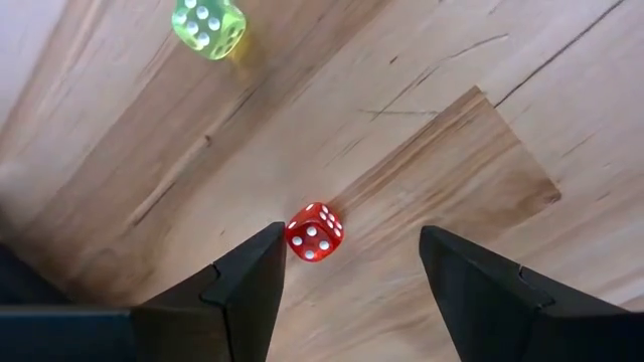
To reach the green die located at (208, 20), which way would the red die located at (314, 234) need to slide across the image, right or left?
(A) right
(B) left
(B)
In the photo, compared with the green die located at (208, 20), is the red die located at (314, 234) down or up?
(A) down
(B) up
(A)
